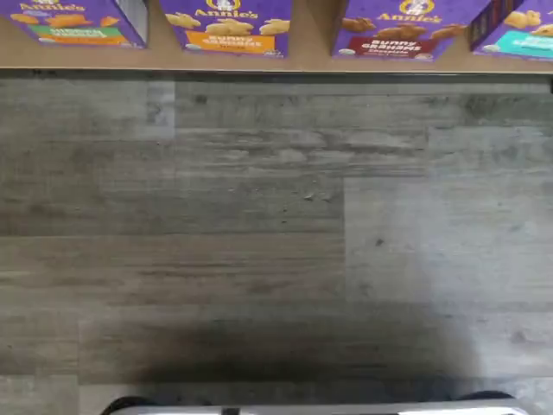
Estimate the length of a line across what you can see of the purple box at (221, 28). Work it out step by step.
True size ≈ 13.5 cm
Opposite edges: (174, 28), (289, 28)
Size in pixels = 289 − 174 = 115 px
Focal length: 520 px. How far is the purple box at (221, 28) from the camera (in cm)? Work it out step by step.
Distance from the camera = focal length × true size / size in pixels = 520 × 13.5 / 115 = 61.0 cm
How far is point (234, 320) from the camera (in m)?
0.759
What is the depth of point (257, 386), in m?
0.758
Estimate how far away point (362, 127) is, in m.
0.771
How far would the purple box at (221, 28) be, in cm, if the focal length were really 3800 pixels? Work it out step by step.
Distance from the camera = focal length × true size / size in pixels = 3800 × 13.5 / 115 = 446.1 cm
